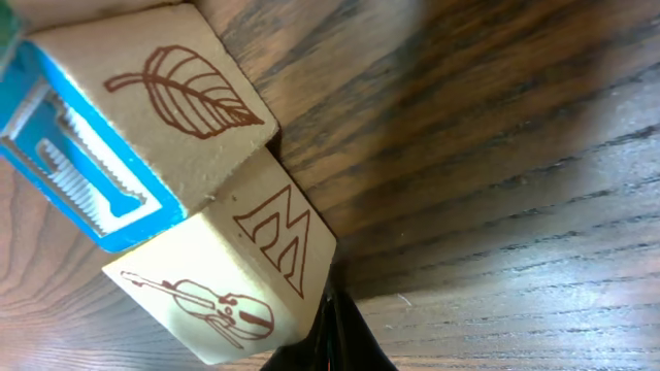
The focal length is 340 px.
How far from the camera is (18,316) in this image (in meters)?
0.238

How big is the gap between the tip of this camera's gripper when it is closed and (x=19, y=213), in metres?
0.141

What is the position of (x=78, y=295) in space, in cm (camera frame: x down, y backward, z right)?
(5.8, -17.2, -12.9)

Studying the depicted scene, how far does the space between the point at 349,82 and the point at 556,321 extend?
0.072 metres

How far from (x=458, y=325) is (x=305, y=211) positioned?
0.168ft

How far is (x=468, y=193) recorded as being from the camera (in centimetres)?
6.6

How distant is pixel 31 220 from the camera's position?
14.1 centimetres

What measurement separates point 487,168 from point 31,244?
0.644ft

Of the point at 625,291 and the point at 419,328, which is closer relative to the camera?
the point at 625,291

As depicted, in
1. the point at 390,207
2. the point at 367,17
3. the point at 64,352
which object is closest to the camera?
the point at 367,17

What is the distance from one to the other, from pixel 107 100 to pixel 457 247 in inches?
2.78

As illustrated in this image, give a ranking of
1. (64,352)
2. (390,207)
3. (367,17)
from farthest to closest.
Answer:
(64,352)
(390,207)
(367,17)

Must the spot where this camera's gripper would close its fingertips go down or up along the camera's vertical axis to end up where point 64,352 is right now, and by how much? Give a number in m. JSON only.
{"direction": "down", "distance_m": 0.094}

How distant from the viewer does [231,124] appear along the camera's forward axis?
0.062 metres

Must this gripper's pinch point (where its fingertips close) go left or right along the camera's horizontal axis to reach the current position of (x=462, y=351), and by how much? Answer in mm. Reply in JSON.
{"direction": "right", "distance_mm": 38}

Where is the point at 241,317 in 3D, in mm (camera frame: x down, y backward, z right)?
(26, -64, -16)

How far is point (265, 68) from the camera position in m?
0.066

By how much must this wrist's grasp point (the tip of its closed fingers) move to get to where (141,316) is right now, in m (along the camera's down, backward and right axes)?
(0.029, -0.065, -0.089)

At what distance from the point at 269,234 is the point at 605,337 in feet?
0.256

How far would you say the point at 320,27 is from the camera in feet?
0.190

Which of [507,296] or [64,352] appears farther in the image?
[64,352]

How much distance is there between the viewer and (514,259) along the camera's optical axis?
71 mm

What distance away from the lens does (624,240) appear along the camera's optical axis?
6.0cm

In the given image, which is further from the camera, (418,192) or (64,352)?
(64,352)

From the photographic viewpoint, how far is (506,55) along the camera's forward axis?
0.051 meters

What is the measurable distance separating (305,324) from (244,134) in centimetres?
3.8

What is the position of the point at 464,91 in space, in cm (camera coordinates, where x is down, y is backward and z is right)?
(-1.6, -5.6, 2.3)
